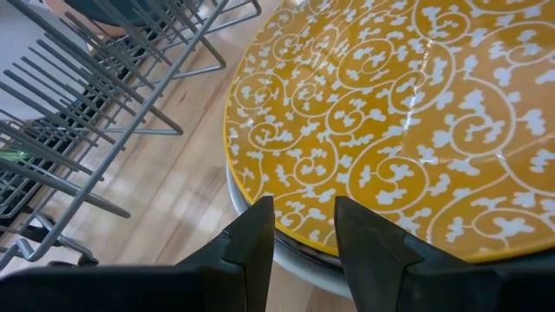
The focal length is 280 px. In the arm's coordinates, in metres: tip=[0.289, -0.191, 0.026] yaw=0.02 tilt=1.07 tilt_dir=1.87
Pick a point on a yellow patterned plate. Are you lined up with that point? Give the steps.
Yellow patterned plate: pixel (390, 112)
Going straight down, the gripper lands at: (316, 218)
Error right in the image ≈ 0.040 m
Error up in the image ≈ 0.046 m
Image right, in the arm's axes = (cos(yaw), sin(yaw)) = (cos(0.02), sin(0.02)) = (1.000, 0.020)
Image up, in the arm's axes = (-sin(yaw), cos(yaw)) = (-0.020, 1.000)
Move = error right · image right + error up · image up = 0.040 · (1.000, 0.020) + 0.046 · (-0.020, 1.000) = (0.039, 0.047) m
New position = tip + move = (0.289, -0.191) + (0.039, 0.047) = (0.328, -0.144) m
Length of the move = √(0.039² + 0.047²) = 0.061 m
Lined up (within 0.02 m)? 0.061 ≥ 0.02, so no
